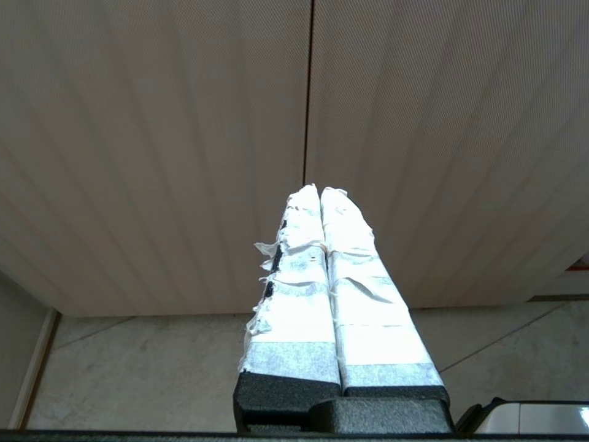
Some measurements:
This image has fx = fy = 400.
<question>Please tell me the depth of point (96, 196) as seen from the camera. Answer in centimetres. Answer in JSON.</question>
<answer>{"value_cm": 42}</answer>
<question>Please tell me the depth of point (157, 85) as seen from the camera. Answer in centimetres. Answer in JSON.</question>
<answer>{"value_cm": 31}</answer>
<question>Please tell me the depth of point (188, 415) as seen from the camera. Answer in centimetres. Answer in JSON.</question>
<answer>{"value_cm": 66}</answer>
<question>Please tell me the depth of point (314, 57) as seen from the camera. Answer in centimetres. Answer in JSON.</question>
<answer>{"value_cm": 30}</answer>
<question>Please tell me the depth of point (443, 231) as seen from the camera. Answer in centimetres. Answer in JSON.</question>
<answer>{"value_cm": 51}</answer>
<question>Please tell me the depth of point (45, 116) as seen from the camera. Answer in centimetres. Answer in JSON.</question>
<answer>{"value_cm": 33}</answer>
